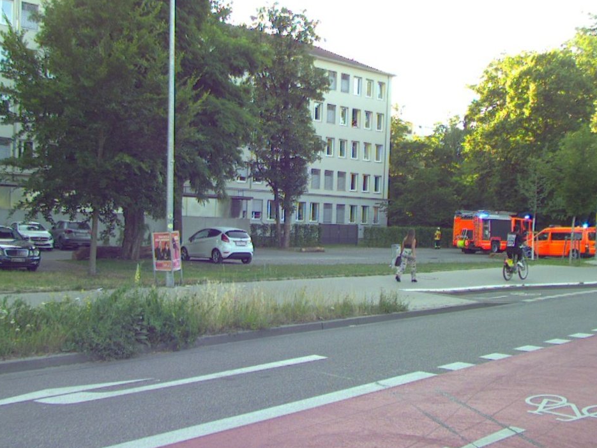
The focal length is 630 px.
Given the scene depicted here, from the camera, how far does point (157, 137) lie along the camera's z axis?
16179mm

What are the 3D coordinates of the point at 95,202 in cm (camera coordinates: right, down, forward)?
(-510, -52, 1541)

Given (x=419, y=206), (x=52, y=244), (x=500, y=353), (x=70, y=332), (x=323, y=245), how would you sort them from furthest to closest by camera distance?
(x=419, y=206), (x=323, y=245), (x=52, y=244), (x=500, y=353), (x=70, y=332)

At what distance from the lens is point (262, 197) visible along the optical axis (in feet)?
193

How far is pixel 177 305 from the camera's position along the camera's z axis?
29.4 feet

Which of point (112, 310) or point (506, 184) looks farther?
point (506, 184)

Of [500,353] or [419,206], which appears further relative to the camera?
[419,206]

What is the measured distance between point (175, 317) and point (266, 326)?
5.59 feet

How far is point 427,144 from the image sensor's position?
79.4 metres

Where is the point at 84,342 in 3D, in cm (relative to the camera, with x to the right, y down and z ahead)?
(-268, 143, 763)

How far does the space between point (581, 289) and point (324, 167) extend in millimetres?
45261

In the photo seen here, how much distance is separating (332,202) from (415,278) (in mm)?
45660

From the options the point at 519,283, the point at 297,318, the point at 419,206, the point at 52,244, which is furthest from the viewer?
the point at 419,206

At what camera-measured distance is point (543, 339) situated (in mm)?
9894

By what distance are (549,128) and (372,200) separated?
17598 millimetres

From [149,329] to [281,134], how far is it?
117ft

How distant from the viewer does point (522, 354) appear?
8630 mm

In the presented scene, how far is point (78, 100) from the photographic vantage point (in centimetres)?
1635

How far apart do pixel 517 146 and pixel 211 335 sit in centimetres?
5888

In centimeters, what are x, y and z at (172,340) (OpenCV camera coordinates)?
(-172, 152, 845)

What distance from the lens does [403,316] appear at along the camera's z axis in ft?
41.2

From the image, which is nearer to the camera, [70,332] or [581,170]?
[70,332]

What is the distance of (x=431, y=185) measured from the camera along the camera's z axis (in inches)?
2480
